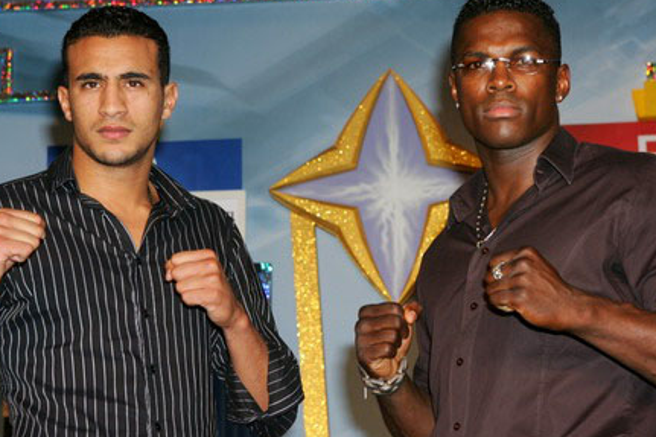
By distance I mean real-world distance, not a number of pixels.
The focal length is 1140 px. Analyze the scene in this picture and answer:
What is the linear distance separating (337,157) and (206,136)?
41 cm

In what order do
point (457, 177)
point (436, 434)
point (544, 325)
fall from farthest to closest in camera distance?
point (457, 177)
point (436, 434)
point (544, 325)

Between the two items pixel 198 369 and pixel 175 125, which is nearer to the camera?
pixel 198 369

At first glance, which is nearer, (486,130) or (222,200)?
(486,130)

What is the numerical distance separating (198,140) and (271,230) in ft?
1.20

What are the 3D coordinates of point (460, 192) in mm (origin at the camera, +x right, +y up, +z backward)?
(264, 51, -2260)

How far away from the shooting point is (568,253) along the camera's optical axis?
188 centimetres

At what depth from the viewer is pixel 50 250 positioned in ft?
7.05

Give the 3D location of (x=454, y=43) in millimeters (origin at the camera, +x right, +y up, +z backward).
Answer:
(238, 330, -2142)

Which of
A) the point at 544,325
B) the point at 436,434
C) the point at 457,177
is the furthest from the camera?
the point at 457,177

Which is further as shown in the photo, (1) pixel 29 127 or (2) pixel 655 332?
(1) pixel 29 127

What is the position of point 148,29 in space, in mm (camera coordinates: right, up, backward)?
(-369, 388, -2338)

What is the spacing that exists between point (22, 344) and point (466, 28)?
3.29ft

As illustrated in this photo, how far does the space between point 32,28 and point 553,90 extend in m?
2.06

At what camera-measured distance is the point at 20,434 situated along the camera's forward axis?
201 centimetres

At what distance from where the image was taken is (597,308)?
5.47ft

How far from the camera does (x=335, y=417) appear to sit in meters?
3.25

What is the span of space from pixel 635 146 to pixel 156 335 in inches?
68.5

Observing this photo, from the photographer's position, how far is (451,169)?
334cm

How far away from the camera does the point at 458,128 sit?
3373 millimetres

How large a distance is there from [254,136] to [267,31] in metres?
0.34

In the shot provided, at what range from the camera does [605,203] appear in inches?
74.9

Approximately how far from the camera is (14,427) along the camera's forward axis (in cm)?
203
